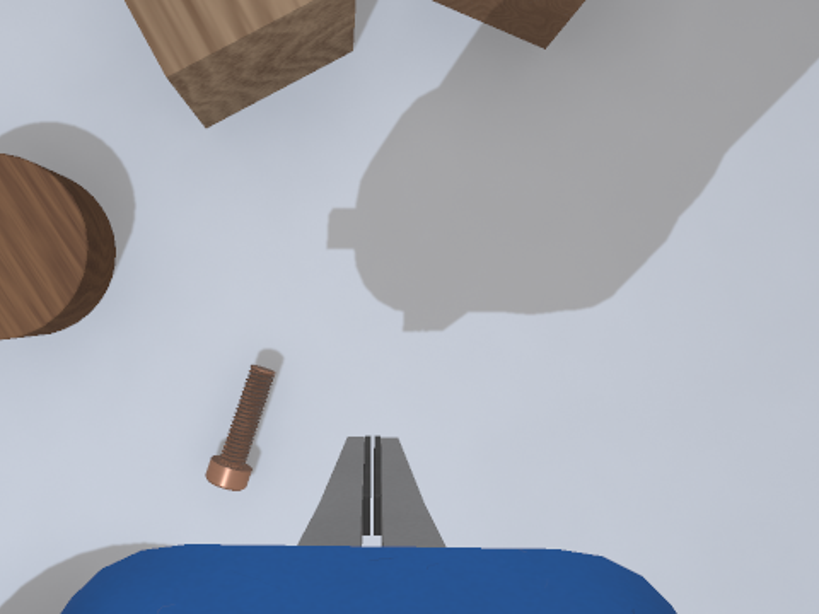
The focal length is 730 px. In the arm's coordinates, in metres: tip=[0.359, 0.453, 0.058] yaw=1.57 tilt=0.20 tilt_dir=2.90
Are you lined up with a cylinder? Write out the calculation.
Cylinder: at (4, 248)
Spot straight below the gripper: (363, 413)
Offset right in the image ≈ -0.095 m
Offset up in the image ≈ 0.047 m
Image right, in the arm's axes = (cos(yaw), sin(yaw)) = (cos(1.57), sin(1.57)) = (0.001, 1.000)
Image up, in the arm's axes = (-sin(yaw), cos(yaw)) = (-1.000, 0.001)
Move = offset right × image right + offset up × image up = -0.095 × (0.001, 1.000) + 0.047 × (-1.000, 0.001) = (-0.047, -0.095) m
Target = tip + move = (0.359, 0.453) + (-0.047, -0.095) = (0.312, 0.358) m
Distance to move = √((-0.047)² + (-0.095)²) = 0.106 m
Lined up (within 0.02 m)? 0.106 ≥ 0.02, so no
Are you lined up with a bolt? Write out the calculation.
Bolt: at (241, 434)
Spot straight below the gripper: (363, 413)
Offset right in the image ≈ -0.036 m
Offset up in the image ≈ -0.004 m
Image right, in the arm's axes = (cos(yaw), sin(yaw)) = (cos(1.57), sin(1.57)) = (0.001, 1.000)
Image up, in the arm's axes = (-sin(yaw), cos(yaw)) = (-1.000, 0.001)
Move = offset right × image right + offset up × image up = -0.036 × (0.001, 1.000) + (-0.004) × (-1.000, 0.001) = (0.004, -0.036) m
Target = tip + move = (0.359, 0.453) + (0.004, -0.036) = (0.363, 0.417) m
Distance to move = √(0.004² + (-0.036)²) = 0.036 m
Lined up (within 0.02 m)? 0.036 ≥ 0.02, so no
